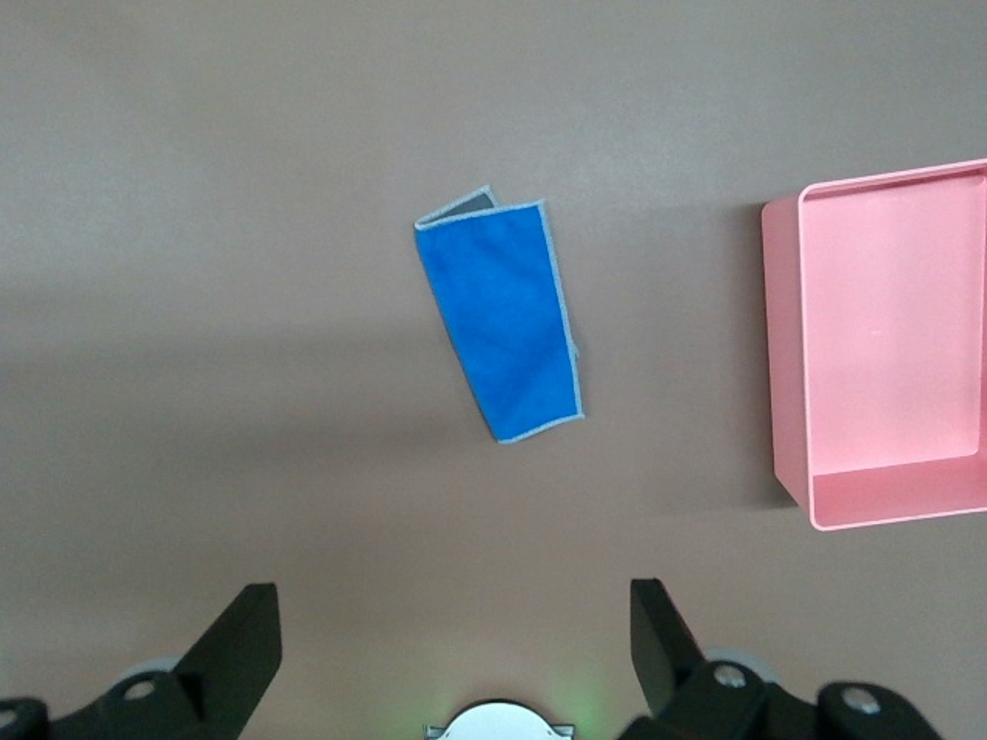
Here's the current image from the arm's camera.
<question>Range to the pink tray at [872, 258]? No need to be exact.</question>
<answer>24 inches</answer>
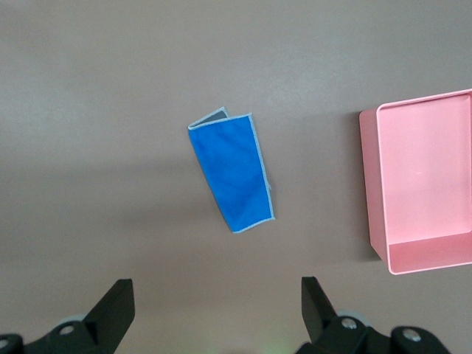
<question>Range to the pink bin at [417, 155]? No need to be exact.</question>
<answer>23 inches</answer>
